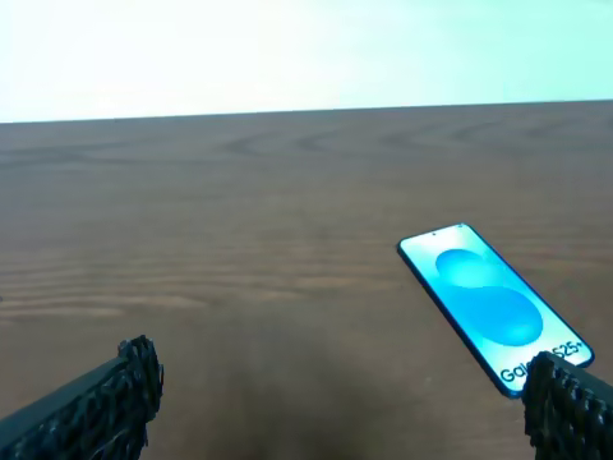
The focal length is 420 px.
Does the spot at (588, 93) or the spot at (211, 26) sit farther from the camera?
spot at (588, 93)

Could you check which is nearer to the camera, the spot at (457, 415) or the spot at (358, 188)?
spot at (457, 415)

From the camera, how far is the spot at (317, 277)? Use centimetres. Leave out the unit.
34.4

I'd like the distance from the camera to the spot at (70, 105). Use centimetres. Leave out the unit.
57.4

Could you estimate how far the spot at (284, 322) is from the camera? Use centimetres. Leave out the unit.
30.9

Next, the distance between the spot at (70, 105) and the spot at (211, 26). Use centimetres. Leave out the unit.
21.9

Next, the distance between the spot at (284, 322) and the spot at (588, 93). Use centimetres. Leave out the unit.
61.7

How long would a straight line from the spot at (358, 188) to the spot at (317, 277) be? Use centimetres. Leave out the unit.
13.8

